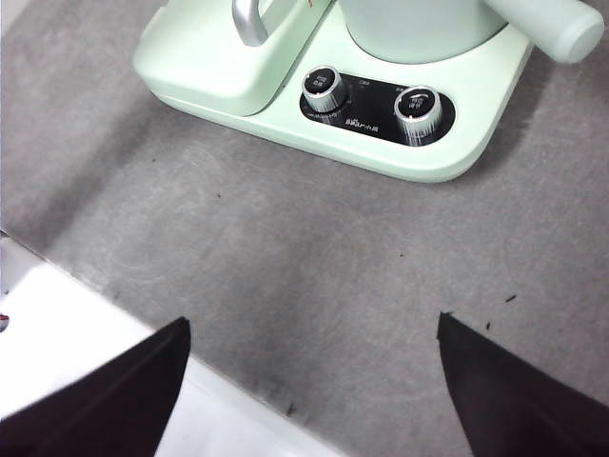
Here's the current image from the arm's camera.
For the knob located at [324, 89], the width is 3.3 centimetres.
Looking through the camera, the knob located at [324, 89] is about 35.2 centimetres away.
